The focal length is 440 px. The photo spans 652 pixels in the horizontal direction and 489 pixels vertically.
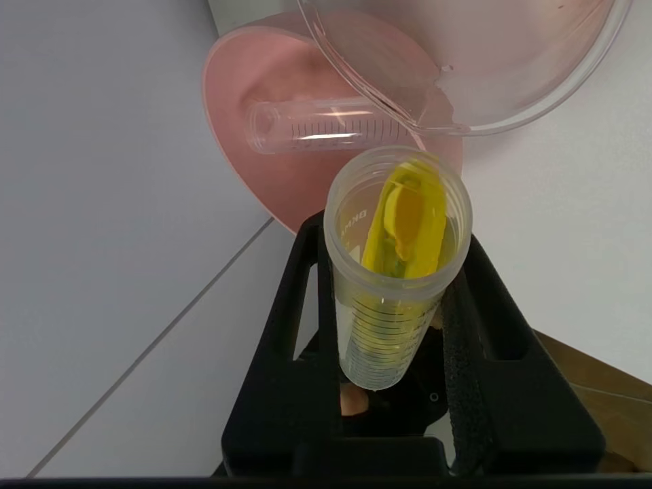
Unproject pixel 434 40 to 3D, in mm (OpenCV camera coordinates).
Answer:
(57, -107, 226)

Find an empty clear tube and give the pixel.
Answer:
(324,126)

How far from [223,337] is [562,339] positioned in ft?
1.082

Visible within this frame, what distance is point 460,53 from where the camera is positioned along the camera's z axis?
0.726 feet

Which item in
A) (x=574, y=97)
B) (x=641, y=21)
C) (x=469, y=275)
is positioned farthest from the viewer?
(x=574, y=97)

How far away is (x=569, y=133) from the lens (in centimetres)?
21.3

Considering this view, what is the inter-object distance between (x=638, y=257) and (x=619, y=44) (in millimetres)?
126

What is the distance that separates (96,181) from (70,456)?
23.7cm

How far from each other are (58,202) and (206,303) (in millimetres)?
184

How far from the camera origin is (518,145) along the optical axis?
236 mm

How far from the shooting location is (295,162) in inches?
11.59

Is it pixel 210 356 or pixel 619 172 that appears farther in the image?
pixel 210 356

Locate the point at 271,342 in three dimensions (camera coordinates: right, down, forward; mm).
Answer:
(-10, 19, 84)

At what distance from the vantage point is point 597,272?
0.871 ft

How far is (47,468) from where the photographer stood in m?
0.354

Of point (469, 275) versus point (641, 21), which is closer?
point (469, 275)

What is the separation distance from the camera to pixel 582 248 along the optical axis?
0.849 ft

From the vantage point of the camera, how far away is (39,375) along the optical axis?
0.311 m
